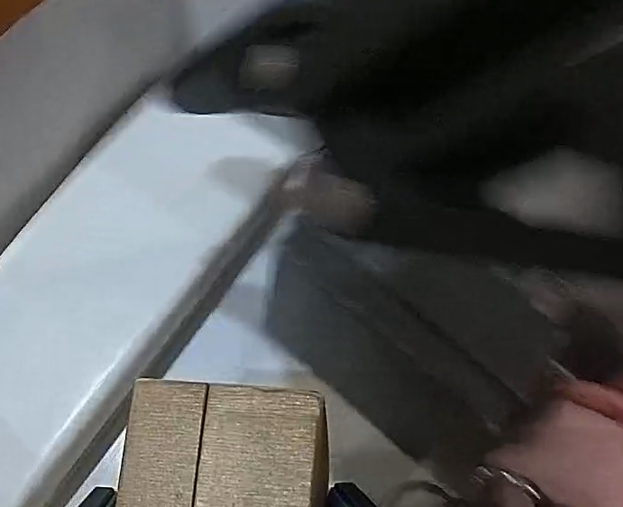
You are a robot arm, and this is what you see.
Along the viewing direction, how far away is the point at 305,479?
5.2 in
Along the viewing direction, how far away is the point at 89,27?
7.7 in
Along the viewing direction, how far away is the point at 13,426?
8.4 in
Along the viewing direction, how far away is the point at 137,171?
10.1 in
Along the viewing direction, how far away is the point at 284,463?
5.2 in
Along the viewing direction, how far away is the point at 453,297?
6.7 in
